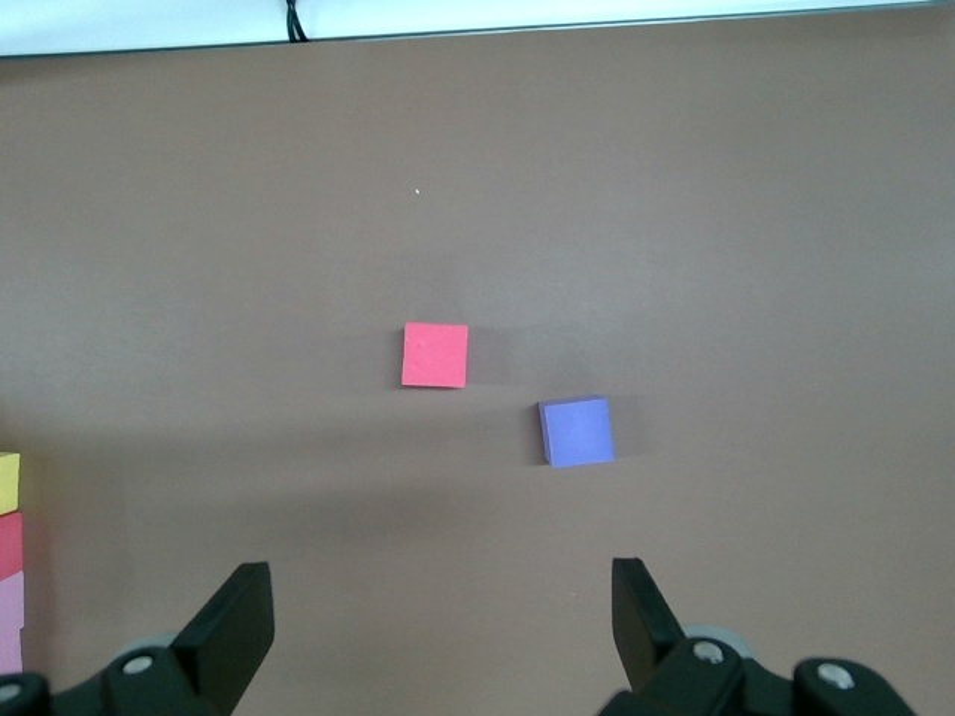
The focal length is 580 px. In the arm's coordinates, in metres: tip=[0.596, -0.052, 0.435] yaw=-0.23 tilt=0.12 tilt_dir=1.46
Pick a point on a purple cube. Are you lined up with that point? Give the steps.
Purple cube: pixel (575, 433)
Going straight down, the gripper lands at: (473, 419)
Offset right in the picture ~ 0.097 m
Offset up in the picture ~ -0.009 m
Picture right, in the arm's axes = (cos(yaw), sin(yaw)) = (cos(-0.23), sin(-0.23)) = (0.974, -0.228)
Picture up, in the arm's axes = (-sin(yaw), cos(yaw)) = (0.228, 0.974)
Move = offset right * picture right + offset up * picture up = 0.097 * (0.974, -0.228) + (-0.009) * (0.228, 0.974) = (0.092, -0.031) m
New position = tip + move = (0.596, -0.052) + (0.092, -0.031) = (0.688, -0.083) m
Distance to move = sqrt(0.092**2 + (-0.031)**2) = 0.097 m
Lined up (within 0.02 m)? 0.097 >= 0.02, so no
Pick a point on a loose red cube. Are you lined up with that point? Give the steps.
Loose red cube: pixel (434, 357)
Going straight down, the gripper lands at: (473, 419)
Offset right in the picture ~ -0.034 m
Offset up in the picture ~ 0.065 m
Picture right, in the arm's axes = (cos(yaw), sin(yaw)) = (cos(-0.23), sin(-0.23)) = (0.974, -0.228)
Picture up, in the arm's axes = (-sin(yaw), cos(yaw)) = (0.228, 0.974)
Move = offset right * picture right + offset up * picture up = -0.034 * (0.974, -0.228) + 0.065 * (0.228, 0.974) = (-0.018, 0.071) m
New position = tip + move = (0.596, -0.052) + (-0.018, 0.071) = (0.578, 0.019) m
Distance to move = sqrt((-0.018)**2 + 0.071**2) = 0.073 m
Lined up (within 0.02 m)? 0.073 >= 0.02, so no
